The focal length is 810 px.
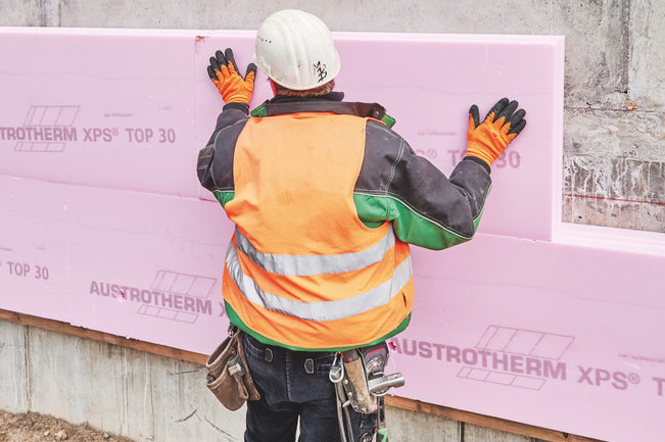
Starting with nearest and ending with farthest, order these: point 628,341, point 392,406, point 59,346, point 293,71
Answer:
1. point 293,71
2. point 628,341
3. point 392,406
4. point 59,346

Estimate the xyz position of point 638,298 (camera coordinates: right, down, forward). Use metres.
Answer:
(0.98, 0.25, 2.56)

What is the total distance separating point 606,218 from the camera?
284 cm

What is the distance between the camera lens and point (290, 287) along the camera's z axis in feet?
7.11

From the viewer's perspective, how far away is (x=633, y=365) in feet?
8.52

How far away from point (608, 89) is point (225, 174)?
4.47ft

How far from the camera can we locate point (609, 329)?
2.62 meters

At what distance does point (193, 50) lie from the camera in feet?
10.3

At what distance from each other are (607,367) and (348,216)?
114cm

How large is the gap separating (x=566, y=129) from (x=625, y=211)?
0.36 m

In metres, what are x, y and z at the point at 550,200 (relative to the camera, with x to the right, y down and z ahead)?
(0.71, -0.07, 2.63)

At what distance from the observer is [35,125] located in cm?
367

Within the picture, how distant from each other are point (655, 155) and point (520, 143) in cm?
49

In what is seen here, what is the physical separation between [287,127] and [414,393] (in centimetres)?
130

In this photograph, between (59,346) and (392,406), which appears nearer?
(392,406)

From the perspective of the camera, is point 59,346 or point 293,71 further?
point 59,346

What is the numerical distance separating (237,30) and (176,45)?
283 millimetres

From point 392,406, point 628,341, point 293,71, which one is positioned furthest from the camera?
point 392,406

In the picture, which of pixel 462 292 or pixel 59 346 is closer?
pixel 462 292

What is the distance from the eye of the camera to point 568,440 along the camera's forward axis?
278 cm

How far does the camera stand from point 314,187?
6.82 ft

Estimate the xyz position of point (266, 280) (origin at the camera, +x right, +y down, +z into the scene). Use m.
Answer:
(-0.18, 0.16, 2.22)

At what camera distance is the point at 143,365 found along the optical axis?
381 centimetres
